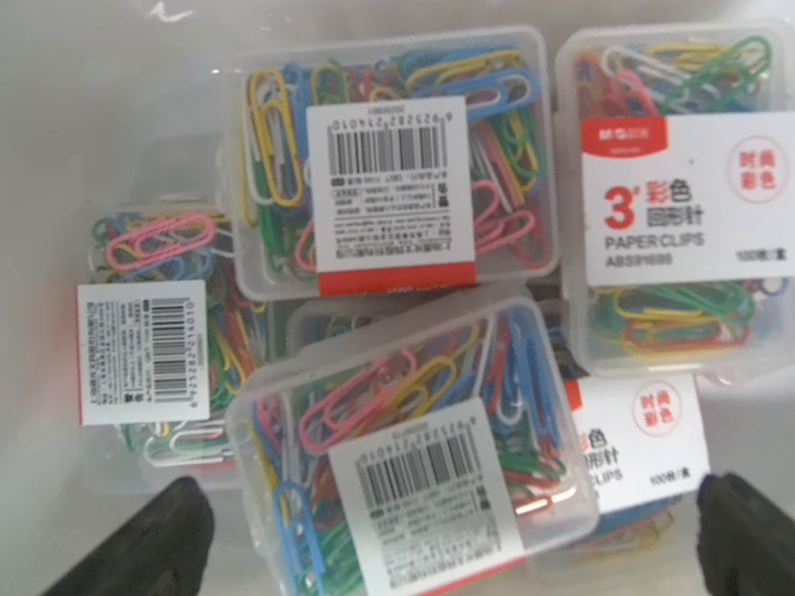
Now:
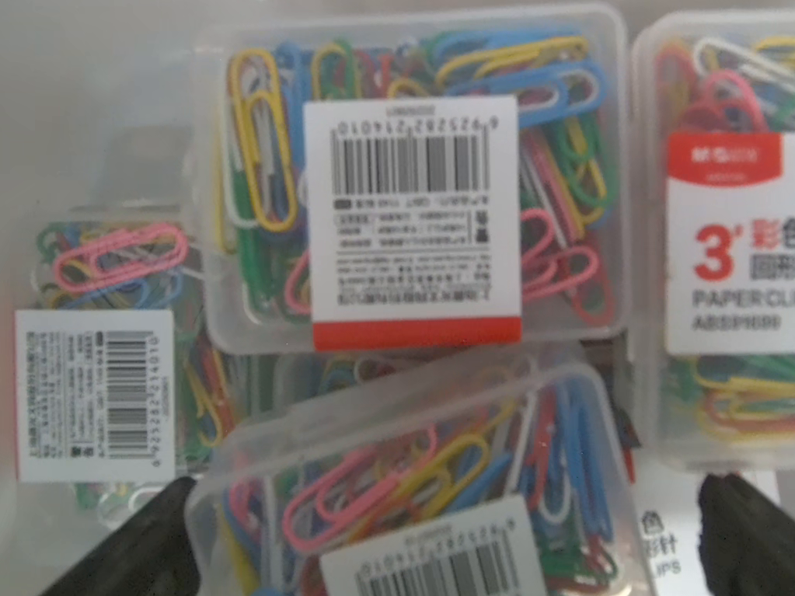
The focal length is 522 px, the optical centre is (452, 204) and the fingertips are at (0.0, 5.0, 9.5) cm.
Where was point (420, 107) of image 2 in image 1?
[393, 107]
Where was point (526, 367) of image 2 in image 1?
[482, 303]
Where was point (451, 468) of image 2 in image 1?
[429, 385]
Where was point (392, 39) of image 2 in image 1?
[371, 57]
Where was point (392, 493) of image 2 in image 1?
[382, 404]
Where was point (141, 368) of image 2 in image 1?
[180, 328]
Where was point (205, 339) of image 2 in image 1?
[232, 300]
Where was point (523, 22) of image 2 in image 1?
[471, 41]
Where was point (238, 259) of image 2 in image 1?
[259, 229]
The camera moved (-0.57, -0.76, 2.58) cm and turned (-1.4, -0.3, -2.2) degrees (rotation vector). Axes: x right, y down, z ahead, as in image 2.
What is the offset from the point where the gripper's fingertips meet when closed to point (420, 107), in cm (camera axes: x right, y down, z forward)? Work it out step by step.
Same point in image 1: (393, 107)
Lens distortion: small
Without the rotation = (393, 107) rotated by (1.4, 0.3, 2.2) degrees = (400, 92)
Parallax in x = 400 - 420 = -20 px
Pixels from centre = 400 - 452 = -52 px
Depth = (focal length × move right - pixels from centre × move ahead) / parallax = (522 × (-0.57) - (-52) × 2.58) / (-20) = (-297.54 - (-134.16)) / (-20) = -163.38 / (-20) = 8.2 cm
Right of the camera = (x - centre x) × depth / focal length = (420 - 452) × 8.2 / 522 = -0.5 cm
Down from the camera = (y - centre y) × depth / focal length = (107 - 204) × 8.2 / 522 = -1.5 cm
From the fingertips = (right, down, depth) - fingertips = (-0.5, -1.5, 8.2) - (0.0, 5.0, 9.5) = (-0.5, -6.5, -1.3) cm
Would closing now pinch that exact spot? no
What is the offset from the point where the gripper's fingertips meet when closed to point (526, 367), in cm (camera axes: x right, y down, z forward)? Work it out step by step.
Same point in image 1: (482, 303)
Lens distortion: small
Without the rotation = (482, 303) rotated by (1.4, 0.3, 2.2) degrees = (481, 291)
Parallax in y = 291 - 367 = -76 px
Pixels from centre = 291 - 204 = 87 px
Depth = (focal length × move down - pixels from centre × move ahead) / parallax = (522 × (-0.76) - 87 × 2.58) / (-76) = (-396.72 - 224.46) / (-76) = -621.18 / (-76) = 8.2 cm
Right of the camera ≈ 1.2 cm
Down from the camera ≈ 2.4 cm
From the fingertips = (right, down, depth) - fingertips = (1.2, 2.4, 8.2) - (0.0, 5.0, 9.5) = (1.2, -2.6, -1.3) cm
Would closing now pinch that exact spot? no
